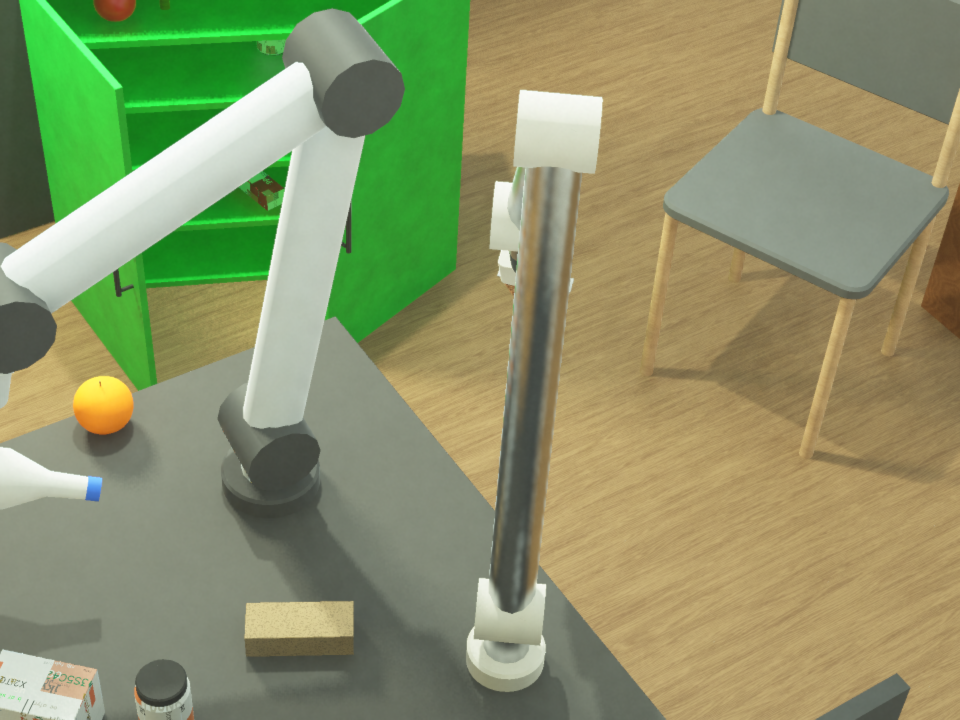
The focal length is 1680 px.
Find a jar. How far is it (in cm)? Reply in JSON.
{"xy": [163, 692], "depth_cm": 196.2}
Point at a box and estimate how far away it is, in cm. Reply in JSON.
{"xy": [299, 628], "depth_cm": 212.4}
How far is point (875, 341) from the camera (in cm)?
364.9
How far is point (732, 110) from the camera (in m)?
4.242
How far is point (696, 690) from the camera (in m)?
2.970
